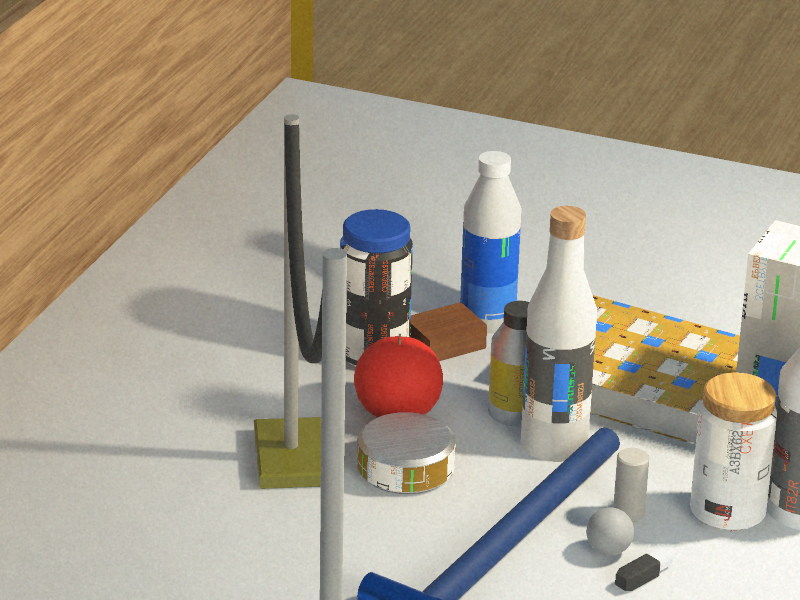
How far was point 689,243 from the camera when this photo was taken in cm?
266.5

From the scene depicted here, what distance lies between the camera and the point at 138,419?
7.718 feet

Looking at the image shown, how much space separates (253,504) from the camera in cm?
223.9

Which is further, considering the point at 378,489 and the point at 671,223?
the point at 671,223

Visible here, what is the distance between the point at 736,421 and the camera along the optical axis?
85.11 inches

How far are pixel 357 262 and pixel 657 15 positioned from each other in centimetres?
277.4

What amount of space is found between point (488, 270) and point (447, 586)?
17.63 inches

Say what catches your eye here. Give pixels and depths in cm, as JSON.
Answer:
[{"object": "jar", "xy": [376, 278], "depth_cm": 238.0}, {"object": "ball", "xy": [610, 531], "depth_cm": 216.1}]

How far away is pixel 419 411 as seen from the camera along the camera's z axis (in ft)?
7.644

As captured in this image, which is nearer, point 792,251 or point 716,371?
point 792,251

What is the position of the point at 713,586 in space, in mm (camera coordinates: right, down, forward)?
(257, 235, 2150)

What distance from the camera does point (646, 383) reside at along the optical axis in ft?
7.755

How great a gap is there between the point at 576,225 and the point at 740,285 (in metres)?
0.429

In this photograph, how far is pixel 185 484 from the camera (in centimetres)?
226.3

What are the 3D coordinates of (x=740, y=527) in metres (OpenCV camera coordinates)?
(0.287, 0.192, 2.211)

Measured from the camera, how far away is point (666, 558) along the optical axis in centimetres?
216.0

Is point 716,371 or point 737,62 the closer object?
point 716,371

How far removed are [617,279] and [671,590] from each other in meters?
0.521
